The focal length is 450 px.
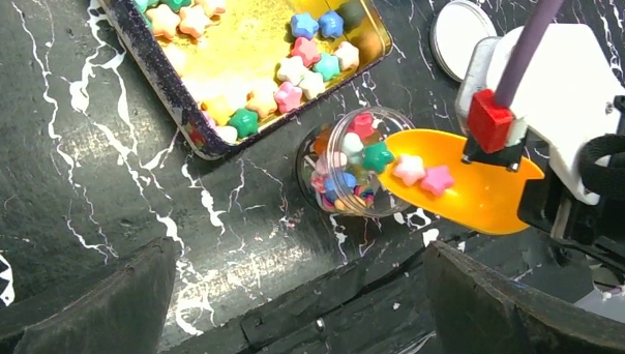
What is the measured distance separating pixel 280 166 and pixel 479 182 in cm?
15.2

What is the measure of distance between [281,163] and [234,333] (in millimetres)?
139

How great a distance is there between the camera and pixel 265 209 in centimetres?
35.1

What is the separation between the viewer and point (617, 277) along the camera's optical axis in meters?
0.55

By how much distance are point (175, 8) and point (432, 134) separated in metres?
0.20

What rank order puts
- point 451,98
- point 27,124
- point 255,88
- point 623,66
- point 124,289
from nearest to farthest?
point 124,289 → point 27,124 → point 255,88 → point 451,98 → point 623,66

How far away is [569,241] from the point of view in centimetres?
20.4

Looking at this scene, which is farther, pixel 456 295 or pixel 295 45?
pixel 295 45

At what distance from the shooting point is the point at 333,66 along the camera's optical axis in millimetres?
376

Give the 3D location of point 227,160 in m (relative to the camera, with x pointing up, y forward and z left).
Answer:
(0.012, 0.342, 0.065)

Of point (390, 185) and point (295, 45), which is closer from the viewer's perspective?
point (390, 185)

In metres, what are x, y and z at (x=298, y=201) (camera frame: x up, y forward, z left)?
(-0.020, 0.366, 0.012)

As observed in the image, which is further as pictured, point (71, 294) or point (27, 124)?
point (27, 124)

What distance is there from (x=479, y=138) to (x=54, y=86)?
266 millimetres

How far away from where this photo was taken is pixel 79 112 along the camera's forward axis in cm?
29.8

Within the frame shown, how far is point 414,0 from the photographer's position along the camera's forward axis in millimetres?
447

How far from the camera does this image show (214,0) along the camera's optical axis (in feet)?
1.08

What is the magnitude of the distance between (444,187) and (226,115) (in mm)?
167

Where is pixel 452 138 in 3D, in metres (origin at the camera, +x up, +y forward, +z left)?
(0.028, 0.328, -0.102)

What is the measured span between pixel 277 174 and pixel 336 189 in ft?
0.18

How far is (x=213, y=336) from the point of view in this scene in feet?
1.09

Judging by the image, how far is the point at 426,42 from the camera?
1.472ft

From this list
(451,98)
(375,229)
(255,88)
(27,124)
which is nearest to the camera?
(27,124)
